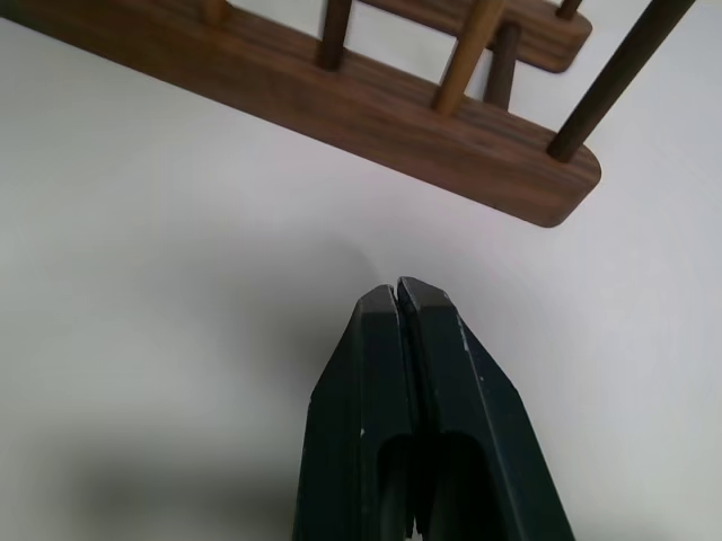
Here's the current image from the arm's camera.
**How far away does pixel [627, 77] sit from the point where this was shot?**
Estimated at 12.2 cm.

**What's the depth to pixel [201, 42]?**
Depth: 14.0 cm.

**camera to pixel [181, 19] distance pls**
I'd say 14.1 cm.

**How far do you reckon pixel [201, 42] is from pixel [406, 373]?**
Looks like 12.7 cm.

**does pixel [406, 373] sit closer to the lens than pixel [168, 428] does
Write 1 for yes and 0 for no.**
1

